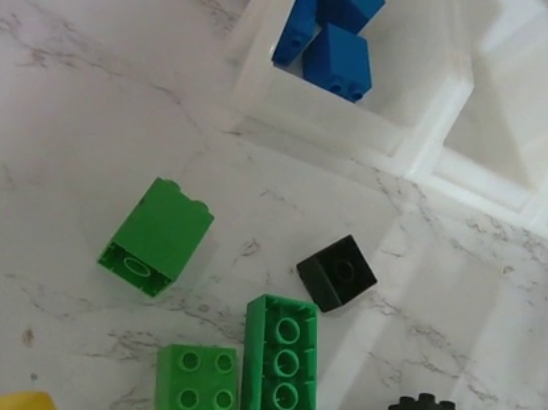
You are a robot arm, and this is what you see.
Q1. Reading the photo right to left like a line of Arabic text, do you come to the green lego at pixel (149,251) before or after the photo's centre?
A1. after

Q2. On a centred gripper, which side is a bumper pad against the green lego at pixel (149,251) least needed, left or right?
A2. right

